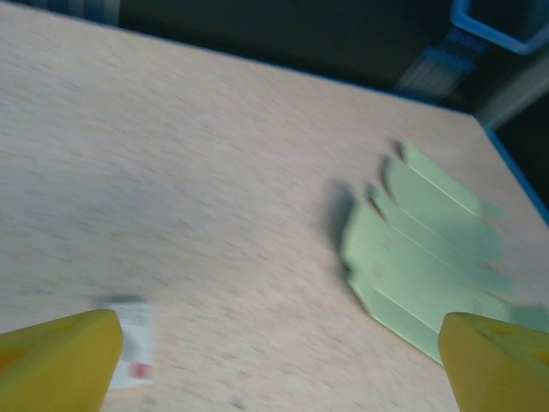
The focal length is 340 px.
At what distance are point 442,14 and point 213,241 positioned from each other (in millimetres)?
508

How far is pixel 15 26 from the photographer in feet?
1.126

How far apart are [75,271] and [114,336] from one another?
191mm

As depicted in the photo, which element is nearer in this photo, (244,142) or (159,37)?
(244,142)

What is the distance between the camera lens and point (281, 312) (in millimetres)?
303

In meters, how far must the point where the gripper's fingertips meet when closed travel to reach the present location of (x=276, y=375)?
0.208

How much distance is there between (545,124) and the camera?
682 millimetres

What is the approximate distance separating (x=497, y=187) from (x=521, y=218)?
6.6 centimetres

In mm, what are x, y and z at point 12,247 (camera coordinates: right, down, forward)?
(-191, 31, 241)

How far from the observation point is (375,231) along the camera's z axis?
1.348 feet

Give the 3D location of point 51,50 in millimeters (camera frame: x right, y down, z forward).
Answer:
(-234, -163, 347)

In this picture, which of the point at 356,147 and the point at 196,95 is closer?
the point at 196,95

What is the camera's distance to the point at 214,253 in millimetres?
306

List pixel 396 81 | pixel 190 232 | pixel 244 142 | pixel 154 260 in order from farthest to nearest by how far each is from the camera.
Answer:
pixel 396 81, pixel 244 142, pixel 190 232, pixel 154 260

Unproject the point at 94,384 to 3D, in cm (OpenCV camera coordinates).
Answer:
(-4.5, 4.5, 8.2)

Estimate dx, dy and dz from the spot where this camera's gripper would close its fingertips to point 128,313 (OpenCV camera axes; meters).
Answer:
(-0.106, 0.043, 0.144)

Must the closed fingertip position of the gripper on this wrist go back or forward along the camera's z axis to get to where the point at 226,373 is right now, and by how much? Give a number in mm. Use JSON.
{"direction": "forward", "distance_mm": 164}

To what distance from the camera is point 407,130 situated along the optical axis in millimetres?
580

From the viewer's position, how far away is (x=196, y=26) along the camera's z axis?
449 mm

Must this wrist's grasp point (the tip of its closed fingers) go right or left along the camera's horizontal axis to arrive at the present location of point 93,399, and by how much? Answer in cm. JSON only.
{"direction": "left", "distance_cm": 4.6}

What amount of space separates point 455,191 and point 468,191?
0.031m

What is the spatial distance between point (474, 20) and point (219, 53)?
0.424m

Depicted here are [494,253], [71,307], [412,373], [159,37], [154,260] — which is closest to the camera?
[71,307]

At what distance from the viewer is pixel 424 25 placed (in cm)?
53.0

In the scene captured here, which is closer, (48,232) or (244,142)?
(48,232)

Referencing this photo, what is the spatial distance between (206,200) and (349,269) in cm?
16.9

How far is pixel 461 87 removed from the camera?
2.230 ft
